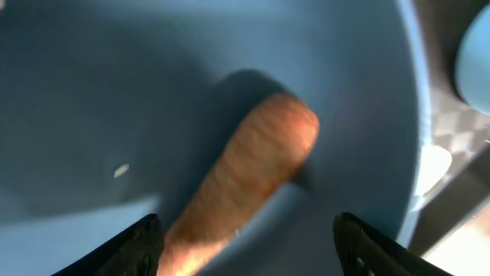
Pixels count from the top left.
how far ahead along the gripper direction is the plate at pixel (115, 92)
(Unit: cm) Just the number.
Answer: 2.3
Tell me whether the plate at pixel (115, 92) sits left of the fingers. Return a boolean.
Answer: True
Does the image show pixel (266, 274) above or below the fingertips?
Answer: Below
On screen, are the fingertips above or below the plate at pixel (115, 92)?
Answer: Below
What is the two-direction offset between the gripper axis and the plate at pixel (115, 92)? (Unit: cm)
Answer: 5.0 left / 4.6 up
